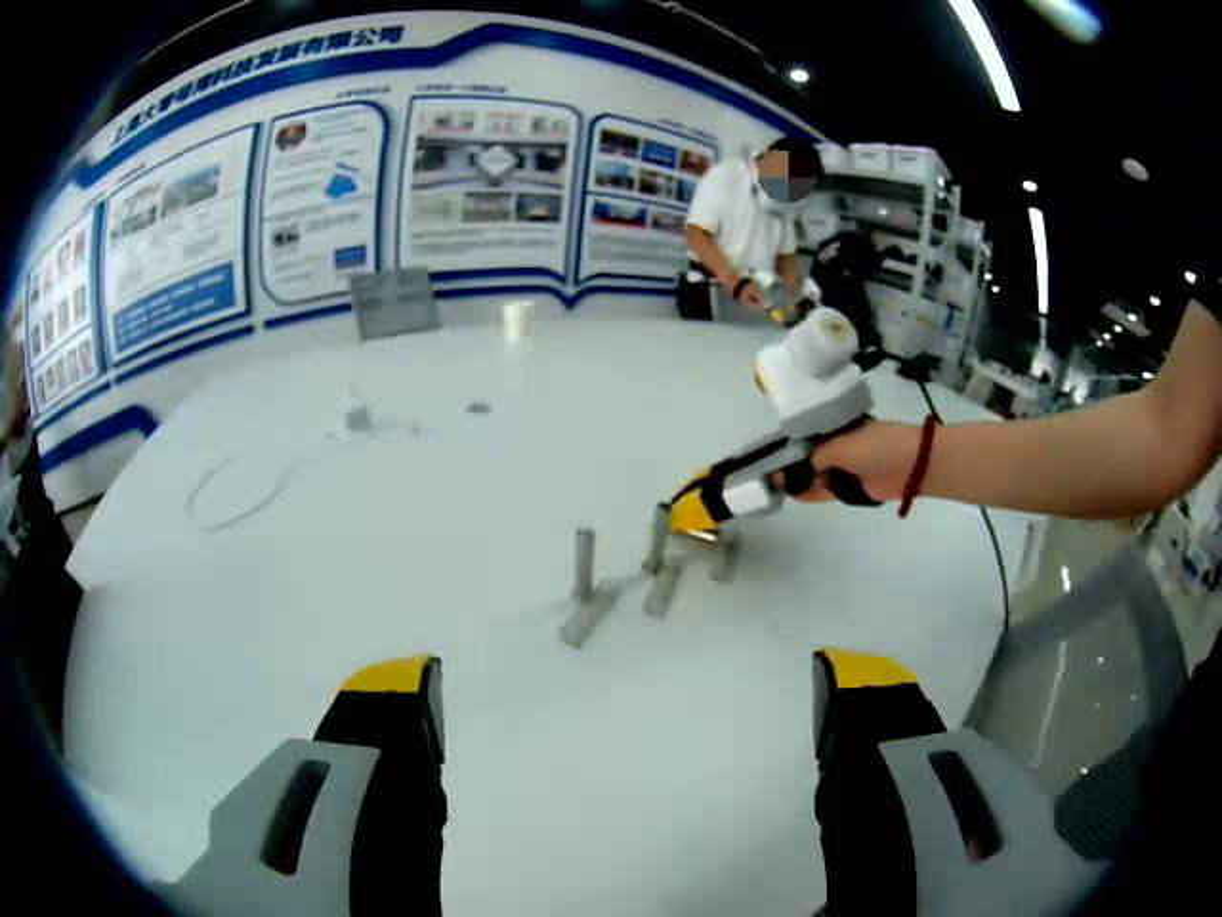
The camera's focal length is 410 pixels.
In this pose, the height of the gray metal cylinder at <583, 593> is 0.06 m.
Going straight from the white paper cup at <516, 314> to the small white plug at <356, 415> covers 0.54 m.
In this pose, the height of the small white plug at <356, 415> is 0.04 m.
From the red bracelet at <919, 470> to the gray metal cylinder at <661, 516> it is 0.18 m.
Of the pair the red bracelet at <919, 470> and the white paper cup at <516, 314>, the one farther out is the white paper cup.
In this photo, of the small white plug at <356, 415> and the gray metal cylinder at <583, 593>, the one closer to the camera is the gray metal cylinder.
